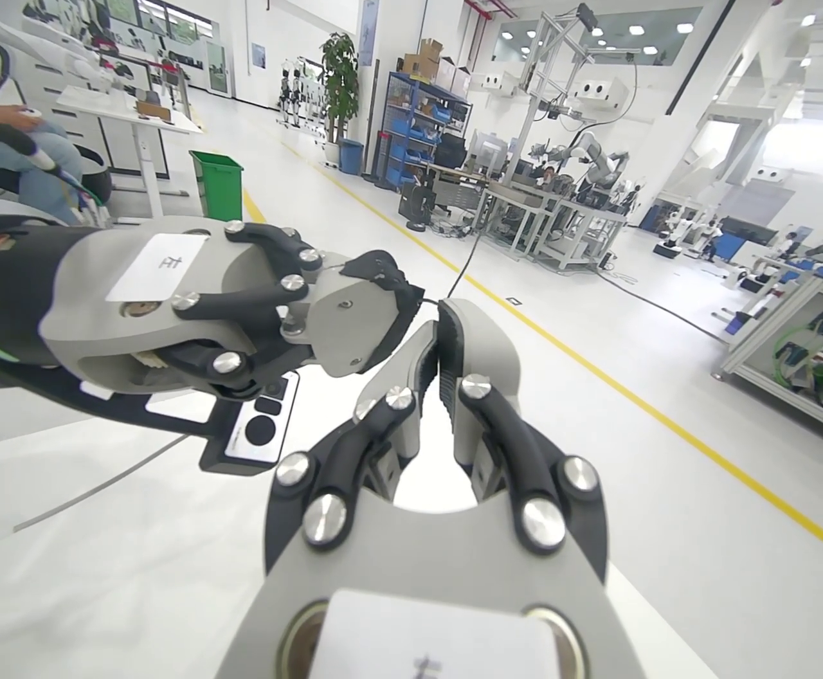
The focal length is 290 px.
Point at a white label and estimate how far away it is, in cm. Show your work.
Pixel: (373, 635)
Edges: (321, 634), (552, 634)
Apparent size = 552 - 321 = 231 px
Physical size ≈ 3.6 cm
Depth = focal length · physical size / apparent size = 290 · 3.6 / 231 = 4.5 cm
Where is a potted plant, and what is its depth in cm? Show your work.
Pixel: (338, 50)
Edges: (326, 99), (357, 97)
Apparent size = √((357 - 326)² + (99 - 97)²) = 31 px
Physical size ≈ 49.7 cm
Depth = focal length · physical size / apparent size = 290 · 49.7 / 31 = 464.9 cm
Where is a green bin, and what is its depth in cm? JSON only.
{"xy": [218, 175], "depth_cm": 192.8}
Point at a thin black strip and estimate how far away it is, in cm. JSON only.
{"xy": [710, 43], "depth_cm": 454.9}
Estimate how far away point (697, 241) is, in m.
5.72
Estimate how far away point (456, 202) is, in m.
4.15
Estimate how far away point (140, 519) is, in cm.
24.3
